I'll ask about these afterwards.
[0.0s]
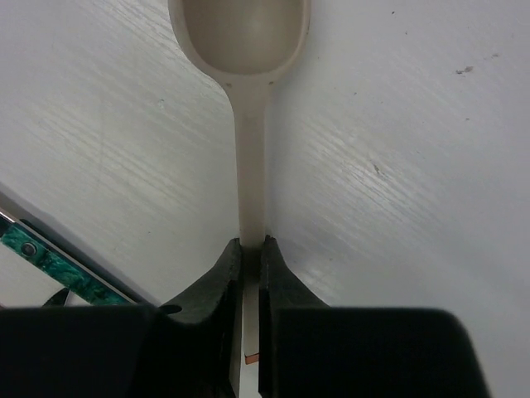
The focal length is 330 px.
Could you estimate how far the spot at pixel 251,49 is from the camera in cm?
11.1cm.

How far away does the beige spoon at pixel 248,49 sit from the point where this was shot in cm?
11.1cm.

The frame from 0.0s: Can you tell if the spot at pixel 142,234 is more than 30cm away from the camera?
No.

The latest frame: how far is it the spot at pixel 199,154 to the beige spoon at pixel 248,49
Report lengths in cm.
4.8cm.

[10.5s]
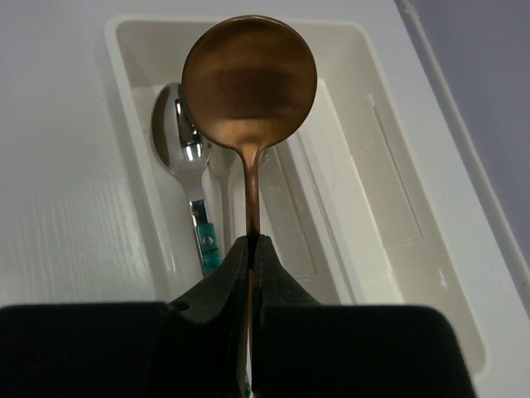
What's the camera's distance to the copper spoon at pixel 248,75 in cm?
12.6cm.

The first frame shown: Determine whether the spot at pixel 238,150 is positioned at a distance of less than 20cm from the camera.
Yes.

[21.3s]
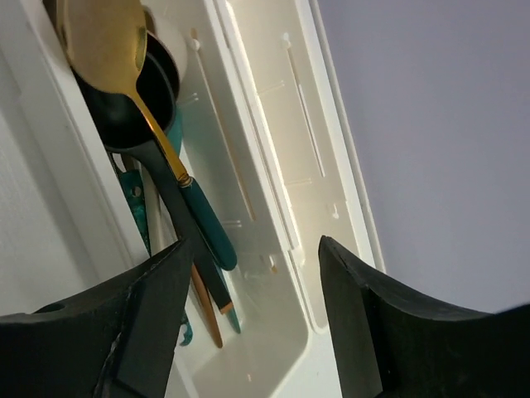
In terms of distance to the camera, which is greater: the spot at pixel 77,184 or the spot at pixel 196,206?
The spot at pixel 196,206.

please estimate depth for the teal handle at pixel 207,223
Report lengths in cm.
18.8cm.

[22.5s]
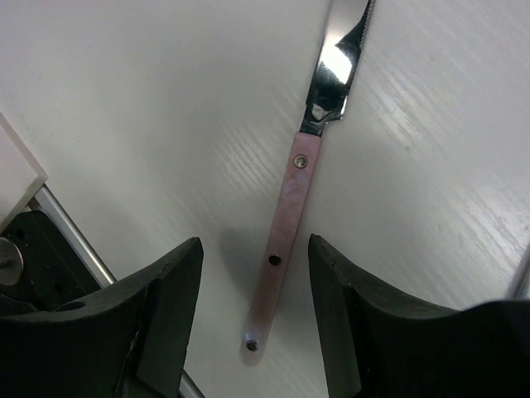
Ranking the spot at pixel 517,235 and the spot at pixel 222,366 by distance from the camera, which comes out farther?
The spot at pixel 222,366.

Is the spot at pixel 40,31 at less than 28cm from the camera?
Yes.

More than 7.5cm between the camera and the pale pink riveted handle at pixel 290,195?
Yes.

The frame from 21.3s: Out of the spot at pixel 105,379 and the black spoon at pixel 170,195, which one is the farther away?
The black spoon at pixel 170,195.

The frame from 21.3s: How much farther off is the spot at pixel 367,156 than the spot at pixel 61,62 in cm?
35.2cm.

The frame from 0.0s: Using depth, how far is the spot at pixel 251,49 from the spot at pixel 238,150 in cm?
3.5cm.

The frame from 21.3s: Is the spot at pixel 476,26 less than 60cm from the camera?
Yes.

